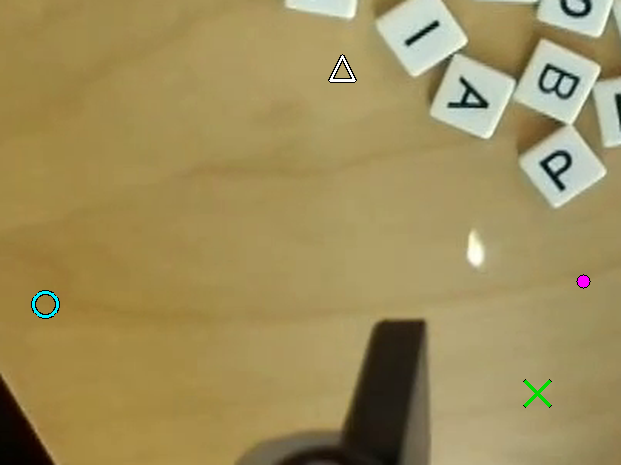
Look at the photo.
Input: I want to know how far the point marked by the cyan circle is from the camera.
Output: Maybe 357 mm.
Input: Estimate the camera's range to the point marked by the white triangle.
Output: Estimated at 314 mm.
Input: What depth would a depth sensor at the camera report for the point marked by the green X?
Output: Close to 350 mm.
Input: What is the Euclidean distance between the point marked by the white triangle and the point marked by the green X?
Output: My estimate is 119 mm.
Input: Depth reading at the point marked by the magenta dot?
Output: It's about 331 mm away.
